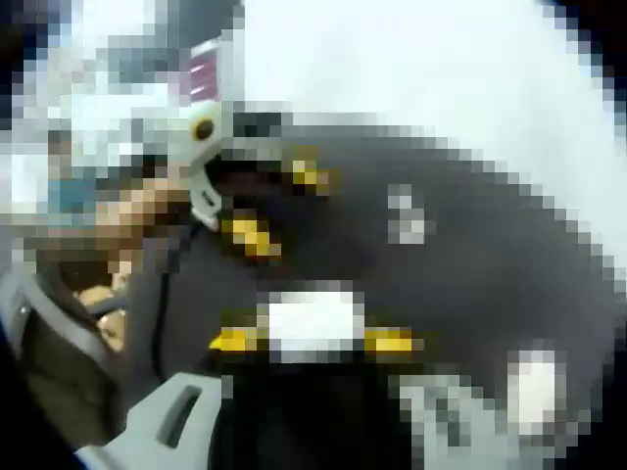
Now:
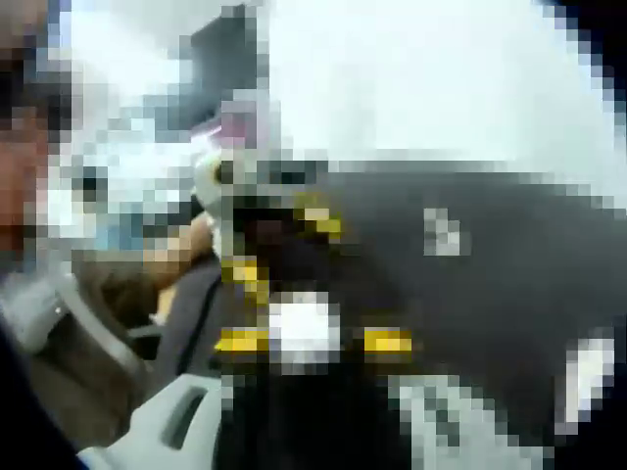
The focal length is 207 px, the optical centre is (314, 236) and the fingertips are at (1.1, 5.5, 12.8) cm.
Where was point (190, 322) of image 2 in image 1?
[155, 294]
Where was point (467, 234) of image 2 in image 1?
[431, 222]
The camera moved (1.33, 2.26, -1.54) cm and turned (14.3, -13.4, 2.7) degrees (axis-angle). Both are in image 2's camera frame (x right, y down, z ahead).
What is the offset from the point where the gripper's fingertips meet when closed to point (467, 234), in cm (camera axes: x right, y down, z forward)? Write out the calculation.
Same point in image 1: (431, 222)
Lens distortion: too large to triangulate
Depth ≈ 17.7 cm
Right of the camera ≈ 16.3 cm
Down from the camera ≈ -0.2 cm
Offset = (right, down, depth) − fingertips = (16.3, -0.2, 17.7) − (1.1, 5.5, 12.8) = (15.2, -5.7, 4.9) cm
Would closing now pinch that exact spot? no
